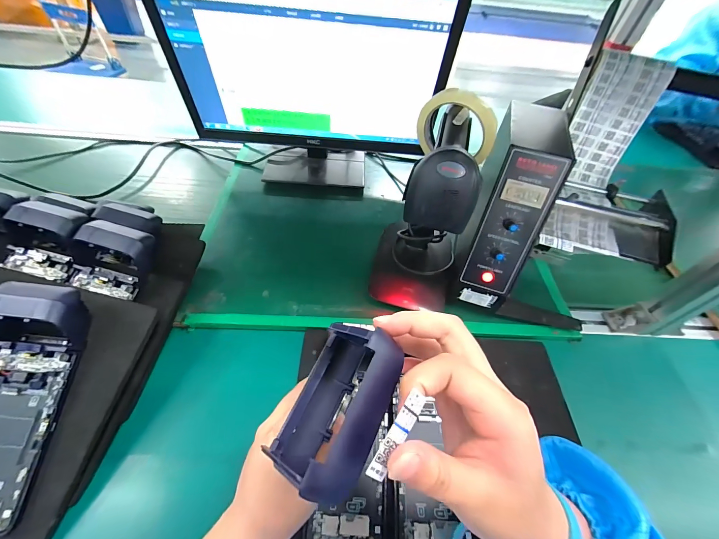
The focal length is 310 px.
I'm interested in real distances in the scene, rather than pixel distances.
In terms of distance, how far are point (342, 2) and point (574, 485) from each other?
23.13 inches

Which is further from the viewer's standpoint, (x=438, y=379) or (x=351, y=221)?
(x=351, y=221)

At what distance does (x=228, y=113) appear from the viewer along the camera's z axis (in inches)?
21.74

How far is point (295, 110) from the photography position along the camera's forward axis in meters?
0.561

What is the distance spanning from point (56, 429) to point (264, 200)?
1.461ft

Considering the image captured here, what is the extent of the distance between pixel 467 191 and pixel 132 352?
393 millimetres

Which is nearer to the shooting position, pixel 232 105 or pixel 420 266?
pixel 420 266

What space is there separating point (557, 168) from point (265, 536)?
1.416 feet

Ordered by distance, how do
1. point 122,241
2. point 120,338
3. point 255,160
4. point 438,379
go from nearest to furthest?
point 438,379 → point 120,338 → point 122,241 → point 255,160

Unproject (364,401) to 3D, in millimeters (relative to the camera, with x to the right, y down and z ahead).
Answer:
(2, 61, 142)

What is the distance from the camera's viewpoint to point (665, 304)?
0.456 meters

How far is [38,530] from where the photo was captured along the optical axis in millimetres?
281

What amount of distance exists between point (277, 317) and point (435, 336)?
32.4cm

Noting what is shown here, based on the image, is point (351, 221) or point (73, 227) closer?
point (73, 227)

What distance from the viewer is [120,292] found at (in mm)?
384

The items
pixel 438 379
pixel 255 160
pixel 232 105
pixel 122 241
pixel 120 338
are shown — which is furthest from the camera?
pixel 255 160

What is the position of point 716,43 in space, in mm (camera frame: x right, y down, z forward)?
(995, -629, 856)

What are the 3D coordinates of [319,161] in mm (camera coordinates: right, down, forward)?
(-86, -229, 653)

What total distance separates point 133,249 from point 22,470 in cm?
23.5

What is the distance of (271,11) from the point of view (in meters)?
0.425

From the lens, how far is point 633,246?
1.326 ft

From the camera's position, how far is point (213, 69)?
1.609ft

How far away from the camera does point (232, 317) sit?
0.439m
